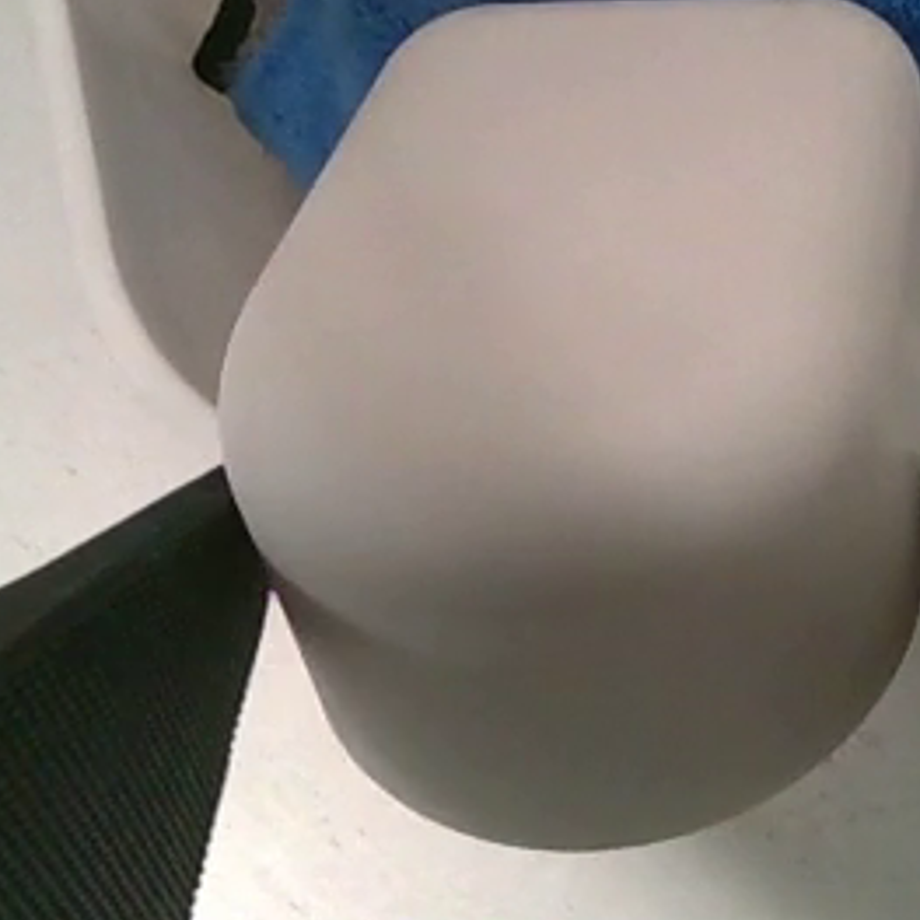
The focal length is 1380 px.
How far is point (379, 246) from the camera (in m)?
0.125
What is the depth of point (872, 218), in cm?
12.5
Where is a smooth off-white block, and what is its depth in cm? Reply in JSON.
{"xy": [578, 330], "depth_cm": 11.6}
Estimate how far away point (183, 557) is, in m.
0.119
